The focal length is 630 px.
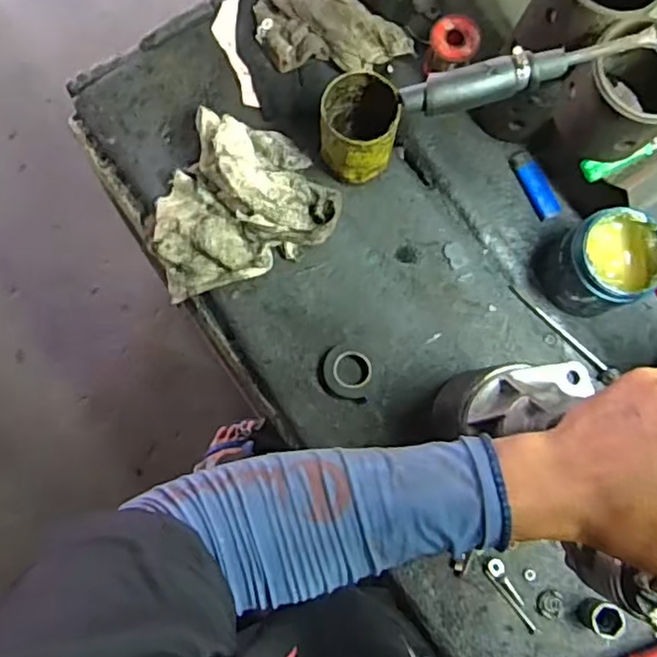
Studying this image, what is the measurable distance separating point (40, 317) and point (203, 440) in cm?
49.5

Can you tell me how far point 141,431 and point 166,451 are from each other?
7.8cm

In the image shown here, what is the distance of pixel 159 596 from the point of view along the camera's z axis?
0.286 m

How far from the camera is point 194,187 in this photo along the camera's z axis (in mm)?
682

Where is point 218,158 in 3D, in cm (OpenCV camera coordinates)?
(-11.2, -17.2, 64.3)

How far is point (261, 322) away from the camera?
68.5 cm

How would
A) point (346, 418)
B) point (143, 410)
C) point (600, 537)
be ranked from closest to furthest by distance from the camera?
point (600, 537) < point (346, 418) < point (143, 410)

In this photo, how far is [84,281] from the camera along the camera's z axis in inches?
60.47

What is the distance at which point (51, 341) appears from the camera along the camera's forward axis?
1.515 meters

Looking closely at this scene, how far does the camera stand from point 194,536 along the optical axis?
32.5 cm

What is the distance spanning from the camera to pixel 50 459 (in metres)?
1.469

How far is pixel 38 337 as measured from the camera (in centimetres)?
151.2

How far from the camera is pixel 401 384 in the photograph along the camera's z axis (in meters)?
0.682

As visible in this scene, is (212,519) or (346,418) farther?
(346,418)

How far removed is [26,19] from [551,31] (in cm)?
157.4

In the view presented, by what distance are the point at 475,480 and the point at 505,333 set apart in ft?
1.277

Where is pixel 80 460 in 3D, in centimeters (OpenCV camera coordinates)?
(-57.7, 30.7, 147.4)

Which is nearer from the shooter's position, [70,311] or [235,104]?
[235,104]

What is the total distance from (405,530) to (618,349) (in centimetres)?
46.8

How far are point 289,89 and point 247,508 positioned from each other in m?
0.532

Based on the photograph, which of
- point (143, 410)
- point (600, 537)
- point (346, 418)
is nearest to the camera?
point (600, 537)

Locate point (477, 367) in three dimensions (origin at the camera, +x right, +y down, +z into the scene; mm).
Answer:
(160, 42, 682)

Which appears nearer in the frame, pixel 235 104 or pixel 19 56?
pixel 235 104
